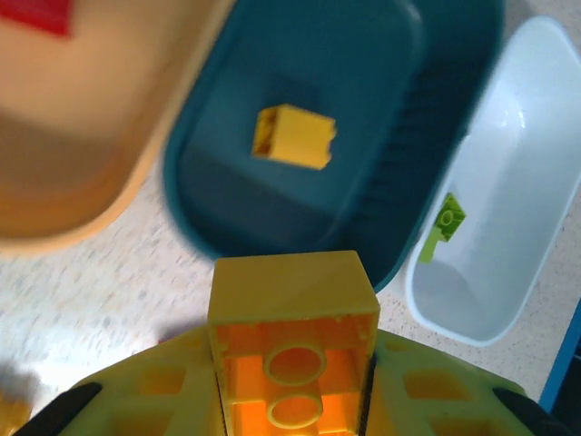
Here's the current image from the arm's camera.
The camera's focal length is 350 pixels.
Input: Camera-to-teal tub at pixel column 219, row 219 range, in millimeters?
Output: about 236 mm
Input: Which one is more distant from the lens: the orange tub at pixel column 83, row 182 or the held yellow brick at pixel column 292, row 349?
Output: the orange tub
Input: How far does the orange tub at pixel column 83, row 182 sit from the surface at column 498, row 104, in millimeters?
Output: about 357 mm
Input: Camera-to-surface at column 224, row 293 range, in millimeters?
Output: about 68 mm
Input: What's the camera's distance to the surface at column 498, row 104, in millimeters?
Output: about 336 mm
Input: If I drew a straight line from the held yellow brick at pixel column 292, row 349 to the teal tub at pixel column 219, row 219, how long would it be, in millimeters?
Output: about 172 mm
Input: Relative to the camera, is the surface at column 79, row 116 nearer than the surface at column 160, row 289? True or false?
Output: true
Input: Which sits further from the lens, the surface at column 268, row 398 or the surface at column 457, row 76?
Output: the surface at column 457, row 76
